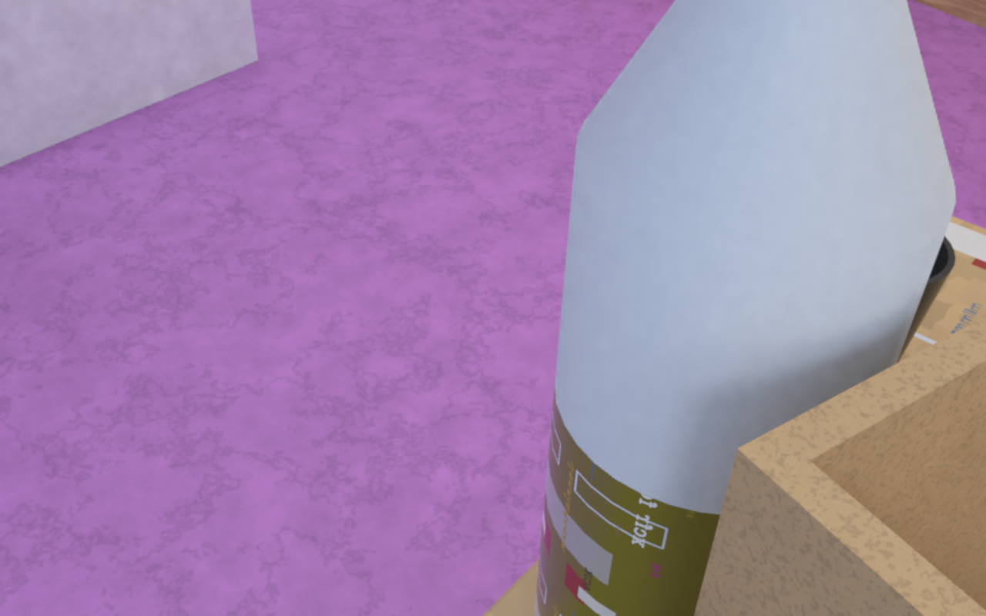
Q: Please determine how far apart point (467, 372) and point (777, 272) are.
A) 132.1 cm B) 76.4 cm C) 44.2 cm
A: A)
Q: Is point (594, 589) at less than 10 cm from the camera?
A) Yes B) No
A: B)
Q: Report the depth value at point (569, 600).
A) 31.0 cm B) 55.1 cm
A: A)
Q: i need the depth for point (777, 272)
A) 9.8 cm B) 20.7 cm
A: B)
Q: Find the depth of point (971, 573).
A) 15.6 cm B) 29.6 cm C) 8.2 cm D) 56.1 cm
A: B)
Q: If I drew a straight line from point (594, 589) to point (971, 573), how long would it be?
A) 21.3 cm B) 11.1 cm
A: B)
Q: What is the distance between point (634, 550) and point (617, 579), measured point to point?
A: 1.6 cm
Q: Check whether point (467, 372) lies at a greater depth than point (634, 550).
A) Yes B) No
A: A)
